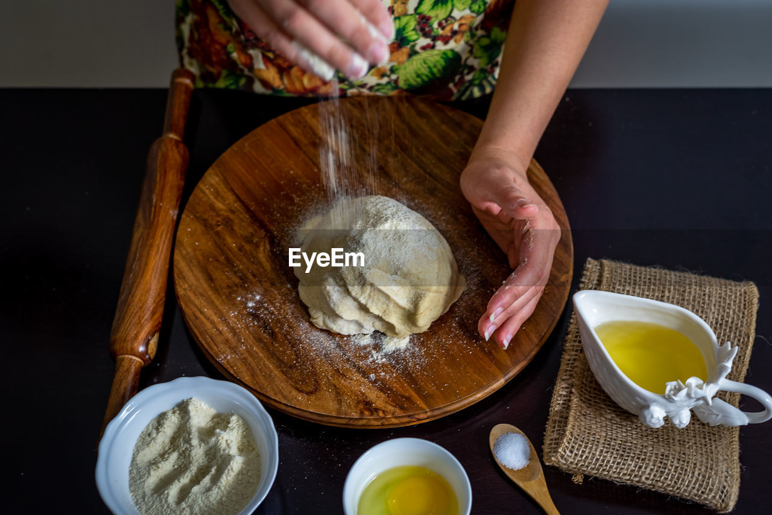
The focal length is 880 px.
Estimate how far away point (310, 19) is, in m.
0.654
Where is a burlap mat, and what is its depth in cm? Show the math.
Pixel: (620, 431)
Edges: (630, 484), (686, 273)
Size in the image = sqrt((686 - 630)**2 + (484 - 273)**2) = 218 px
Real size ~ 17.3 cm
Distance from the camera = focal length * real size / size in the image = 880 * 17.3 / 218 = 69.8 cm
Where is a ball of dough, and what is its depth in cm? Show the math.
Pixel: (385, 273)
Edges: (302, 251), (464, 285)
Size in the image = sqrt((464 - 302)**2 + (285 - 251)**2) = 166 px
Real size ~ 14.1 cm
Distance from the camera = focal length * real size / size in the image = 880 * 14.1 / 166 = 74.7 cm
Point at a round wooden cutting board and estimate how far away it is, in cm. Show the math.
Pixel: (266, 288)
Edges: (180, 230), (556, 316)
Size in the image = sqrt((556 - 180)**2 + (316 - 230)**2) = 386 px
Real size ~ 34.2 cm
Distance from the camera = focal length * real size / size in the image = 880 * 34.2 / 386 = 78.0 cm
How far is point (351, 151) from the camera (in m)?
0.860
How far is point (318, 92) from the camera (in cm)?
92.0
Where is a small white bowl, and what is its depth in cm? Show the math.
Pixel: (163, 402)
Edges: (99, 453), (268, 415)
Size in the image = sqrt((268 - 99)**2 + (453 - 415)**2) = 173 px
Real size ~ 13.2 cm
Distance from the camera = focal length * real size / size in the image = 880 * 13.2 / 173 = 67.1 cm
